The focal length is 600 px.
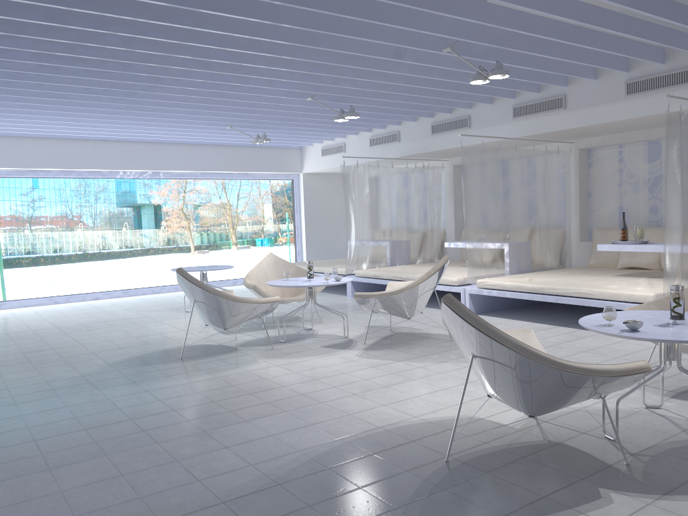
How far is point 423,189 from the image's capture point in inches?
359

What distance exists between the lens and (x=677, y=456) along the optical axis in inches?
104

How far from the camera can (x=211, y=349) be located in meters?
5.29

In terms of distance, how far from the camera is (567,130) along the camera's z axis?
662 centimetres

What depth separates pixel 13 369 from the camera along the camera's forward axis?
15.7 feet

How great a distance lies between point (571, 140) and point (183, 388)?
19.3 ft

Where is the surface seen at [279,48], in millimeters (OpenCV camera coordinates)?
(-524, -1708, 4862)

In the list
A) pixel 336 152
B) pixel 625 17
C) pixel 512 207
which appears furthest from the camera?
pixel 336 152

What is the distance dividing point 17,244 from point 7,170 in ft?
6.48

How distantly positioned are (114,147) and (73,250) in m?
2.42

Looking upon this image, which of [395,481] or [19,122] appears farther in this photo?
[19,122]

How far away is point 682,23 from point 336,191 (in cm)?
766

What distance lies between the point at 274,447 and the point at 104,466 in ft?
2.59

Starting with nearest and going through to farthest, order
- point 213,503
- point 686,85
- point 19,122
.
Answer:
point 213,503 → point 686,85 → point 19,122

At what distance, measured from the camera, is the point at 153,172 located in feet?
31.8

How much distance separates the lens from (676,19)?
4376mm

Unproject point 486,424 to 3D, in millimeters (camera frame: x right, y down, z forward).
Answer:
(745, 876, 3125)

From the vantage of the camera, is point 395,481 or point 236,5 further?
point 236,5

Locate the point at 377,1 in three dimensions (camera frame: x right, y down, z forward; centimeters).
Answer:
(23, -177, 411)

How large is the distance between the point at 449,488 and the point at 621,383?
0.84m

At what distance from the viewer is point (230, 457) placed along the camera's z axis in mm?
2823

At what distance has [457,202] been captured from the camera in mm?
9424

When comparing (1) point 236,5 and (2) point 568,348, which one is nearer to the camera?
(1) point 236,5
